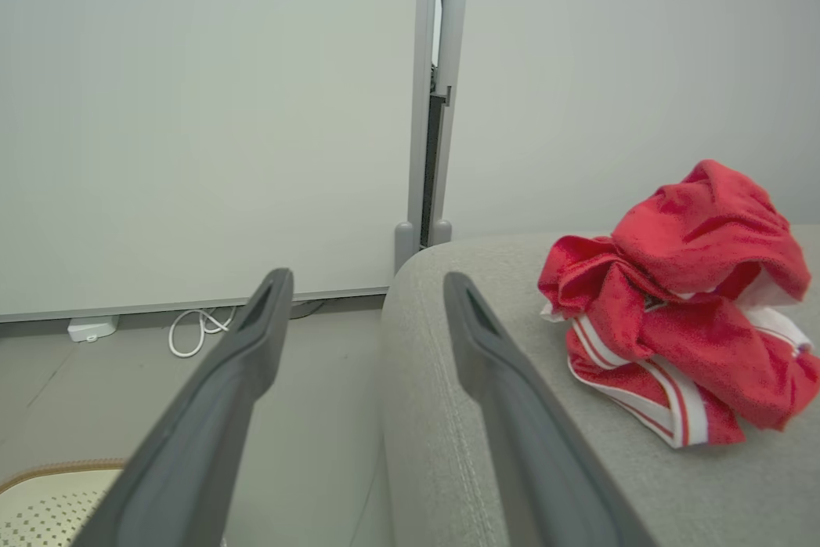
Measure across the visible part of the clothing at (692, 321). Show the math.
True size: about 14.3 cm
Edges: (631, 209), (745, 419)
Size in the image = sqrt((745 - 631)^2 + (419 - 209)^2) = 239 px
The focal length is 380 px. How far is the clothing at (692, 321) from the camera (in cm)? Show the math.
Distance from the camera = focal length * true size / size in the image = 380 * 14.3 / 239 = 22.7 cm
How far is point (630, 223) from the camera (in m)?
0.26
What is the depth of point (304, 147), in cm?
68.9
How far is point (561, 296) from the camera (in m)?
0.27
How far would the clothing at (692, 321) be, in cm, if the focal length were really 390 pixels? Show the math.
Distance from the camera = focal length * true size / size in the image = 390 * 14.3 / 239 = 23.3 cm
